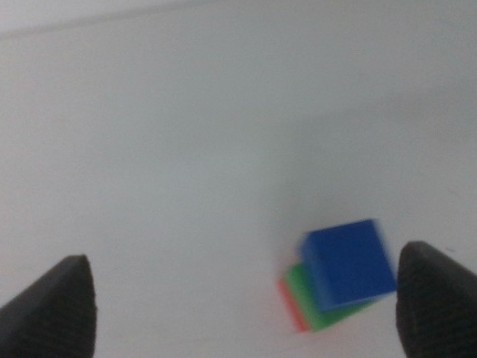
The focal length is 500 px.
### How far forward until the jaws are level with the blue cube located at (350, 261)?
185 mm along the approach axis.

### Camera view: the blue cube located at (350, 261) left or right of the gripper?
Right.

